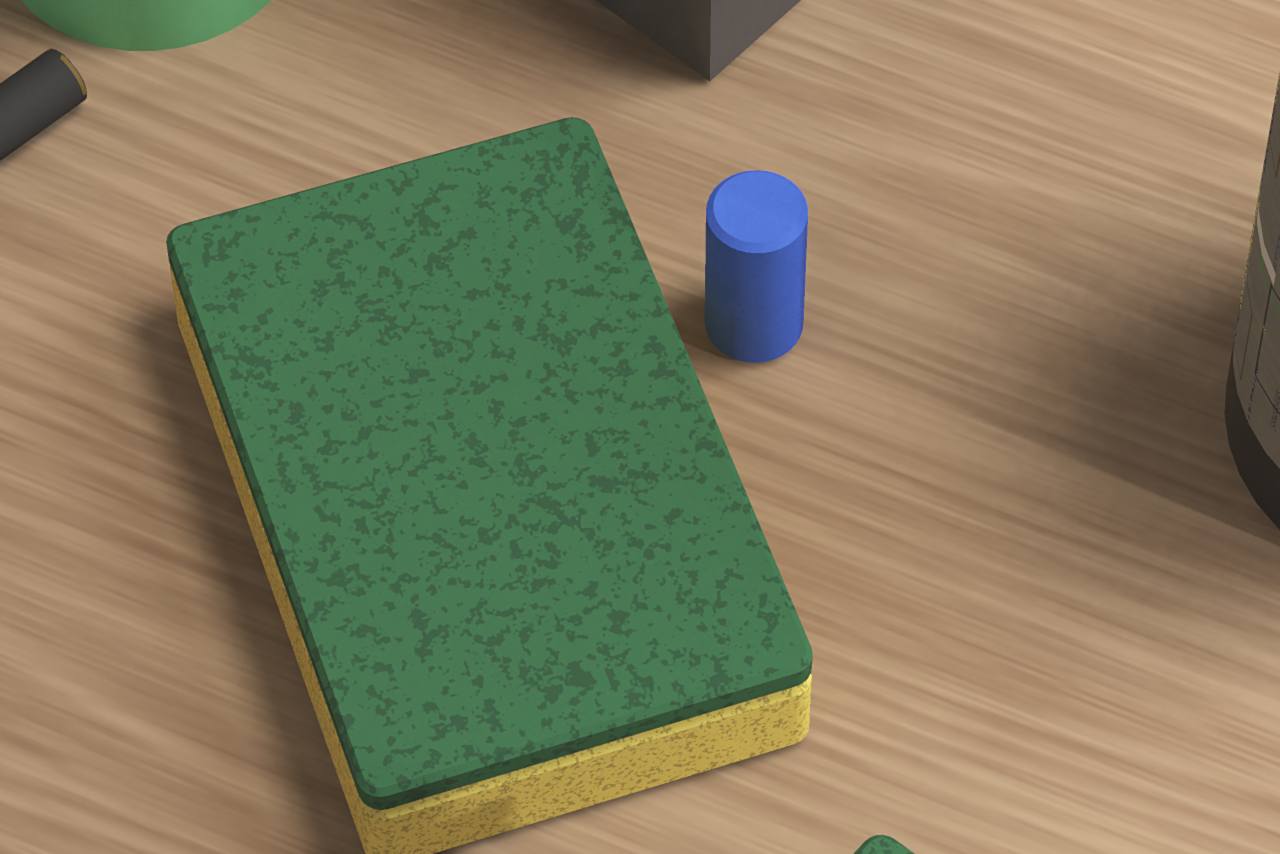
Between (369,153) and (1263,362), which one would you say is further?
(369,153)

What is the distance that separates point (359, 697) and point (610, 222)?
0.095 metres

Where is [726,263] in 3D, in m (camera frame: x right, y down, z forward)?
(0.014, -0.026, 0.775)

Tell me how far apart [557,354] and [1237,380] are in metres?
0.108

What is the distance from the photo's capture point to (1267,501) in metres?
0.777

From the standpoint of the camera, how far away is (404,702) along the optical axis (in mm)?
733

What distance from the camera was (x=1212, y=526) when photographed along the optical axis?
30.67 inches

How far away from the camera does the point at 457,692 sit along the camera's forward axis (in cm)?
73.4

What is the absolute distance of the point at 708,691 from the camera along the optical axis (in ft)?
2.410

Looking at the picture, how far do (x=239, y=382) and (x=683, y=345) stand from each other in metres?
0.070

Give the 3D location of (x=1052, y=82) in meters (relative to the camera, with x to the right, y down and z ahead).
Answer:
(0.070, -0.058, 0.828)

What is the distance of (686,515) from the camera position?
751 mm

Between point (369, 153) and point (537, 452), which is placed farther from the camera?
point (369, 153)

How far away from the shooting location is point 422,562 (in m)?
0.747

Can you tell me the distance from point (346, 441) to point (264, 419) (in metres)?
0.014

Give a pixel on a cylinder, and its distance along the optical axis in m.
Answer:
(755, 265), 0.772 m

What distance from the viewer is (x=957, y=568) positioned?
0.775 meters
